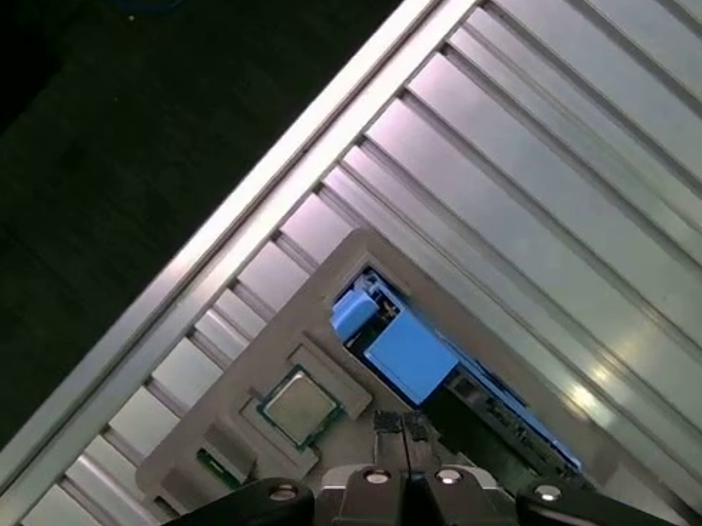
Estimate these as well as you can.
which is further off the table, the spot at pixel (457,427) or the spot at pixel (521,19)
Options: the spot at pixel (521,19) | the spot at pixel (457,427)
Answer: the spot at pixel (457,427)
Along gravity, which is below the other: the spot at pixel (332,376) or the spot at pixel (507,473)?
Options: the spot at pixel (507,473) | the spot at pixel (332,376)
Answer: the spot at pixel (332,376)
